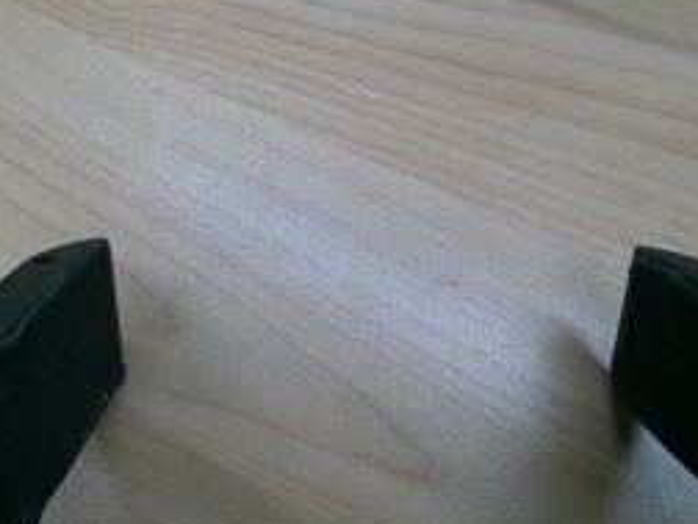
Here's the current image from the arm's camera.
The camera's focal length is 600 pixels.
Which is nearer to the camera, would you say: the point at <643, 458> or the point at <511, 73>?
point at <643, 458>

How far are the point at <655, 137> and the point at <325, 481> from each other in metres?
0.096

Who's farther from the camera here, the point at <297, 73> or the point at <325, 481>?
point at <297, 73>

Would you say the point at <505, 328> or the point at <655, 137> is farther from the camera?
point at <655, 137>

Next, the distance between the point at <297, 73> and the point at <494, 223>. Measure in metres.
0.053

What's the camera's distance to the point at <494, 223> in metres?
0.116

